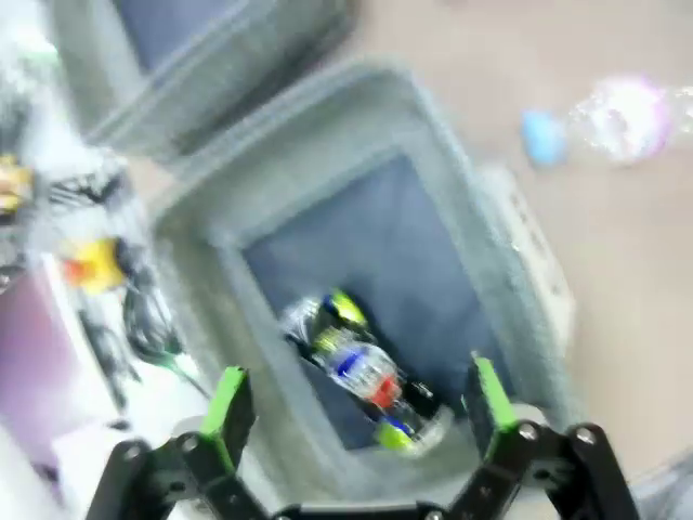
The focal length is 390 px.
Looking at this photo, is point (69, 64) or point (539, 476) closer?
point (539, 476)

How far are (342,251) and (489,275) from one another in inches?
4.41

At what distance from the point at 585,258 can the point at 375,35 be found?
234 millimetres

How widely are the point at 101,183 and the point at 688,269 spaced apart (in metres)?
0.784

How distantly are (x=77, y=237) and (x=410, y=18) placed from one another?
26.44 inches

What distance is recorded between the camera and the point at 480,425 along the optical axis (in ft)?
0.375

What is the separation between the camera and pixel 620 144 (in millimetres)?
193

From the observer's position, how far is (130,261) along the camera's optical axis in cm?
55.7

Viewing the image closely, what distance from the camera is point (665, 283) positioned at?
231 mm

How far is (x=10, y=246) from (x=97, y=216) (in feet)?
1.174

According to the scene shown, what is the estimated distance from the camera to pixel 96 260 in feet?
1.742

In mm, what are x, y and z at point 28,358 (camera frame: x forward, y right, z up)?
(588, -638, -181)

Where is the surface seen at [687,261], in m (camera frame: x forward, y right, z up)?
(0.223, 0.263, 0.005)

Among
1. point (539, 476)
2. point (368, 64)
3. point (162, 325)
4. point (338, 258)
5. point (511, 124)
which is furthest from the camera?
point (162, 325)

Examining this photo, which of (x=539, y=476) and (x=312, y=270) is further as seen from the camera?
(x=312, y=270)

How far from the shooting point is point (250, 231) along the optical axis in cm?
31.8

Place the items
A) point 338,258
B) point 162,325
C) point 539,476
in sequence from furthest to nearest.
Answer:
point 162,325
point 338,258
point 539,476

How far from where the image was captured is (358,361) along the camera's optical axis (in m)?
0.268

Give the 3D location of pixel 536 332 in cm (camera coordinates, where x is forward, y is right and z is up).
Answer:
(19.4, 10.2, -3.5)

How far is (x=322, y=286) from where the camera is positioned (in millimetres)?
312

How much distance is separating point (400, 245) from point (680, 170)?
0.234 metres

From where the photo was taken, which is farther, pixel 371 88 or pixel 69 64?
pixel 69 64

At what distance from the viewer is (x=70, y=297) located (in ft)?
2.040
